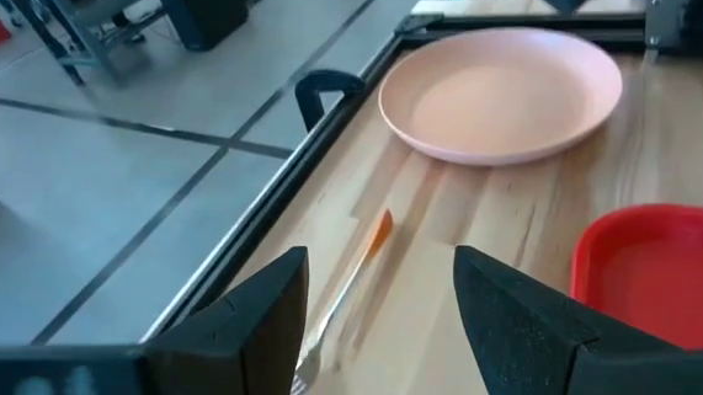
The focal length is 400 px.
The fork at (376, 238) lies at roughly thirty-five centimetres from the camera.
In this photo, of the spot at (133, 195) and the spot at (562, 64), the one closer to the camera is the spot at (562, 64).
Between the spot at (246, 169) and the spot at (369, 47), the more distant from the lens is the spot at (369, 47).
